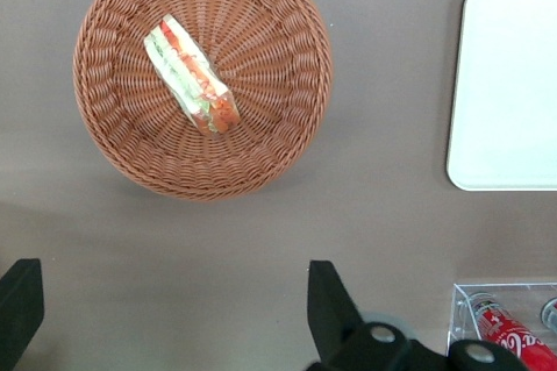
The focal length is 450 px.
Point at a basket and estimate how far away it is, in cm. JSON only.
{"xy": [269, 58], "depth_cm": 55.1}
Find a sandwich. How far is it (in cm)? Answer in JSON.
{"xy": [190, 76], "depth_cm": 45.8}
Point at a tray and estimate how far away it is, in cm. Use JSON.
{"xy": [522, 83], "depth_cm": 56.0}
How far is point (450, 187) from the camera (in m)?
0.59
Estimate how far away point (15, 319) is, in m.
0.13
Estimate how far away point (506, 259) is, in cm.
61.0
